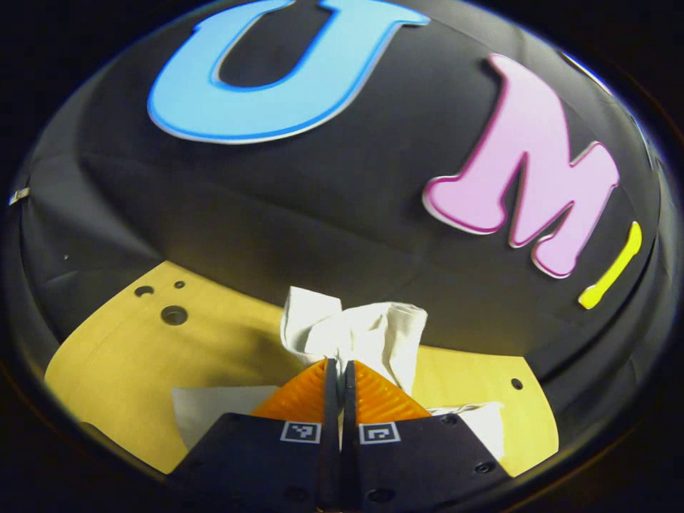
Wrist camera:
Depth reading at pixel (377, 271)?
Along the camera's viewing axis, pixel (377, 271) is 290 mm out.
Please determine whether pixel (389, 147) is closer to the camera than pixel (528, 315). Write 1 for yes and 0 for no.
1
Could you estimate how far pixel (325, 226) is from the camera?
As far as I can tell, pixel (325, 226) is 255 mm from the camera.
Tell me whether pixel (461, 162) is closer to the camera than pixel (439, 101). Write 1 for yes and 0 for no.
0
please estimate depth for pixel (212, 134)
Relative to the camera, pixel (212, 134) sits at a depth of 182 mm.
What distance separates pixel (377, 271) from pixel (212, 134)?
The Euclidean distance from pixel (377, 271) to pixel (212, 134) measures 274 mm.
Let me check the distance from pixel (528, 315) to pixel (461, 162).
distance from pixel (528, 315) to pixel (461, 162) is roughly 365 mm
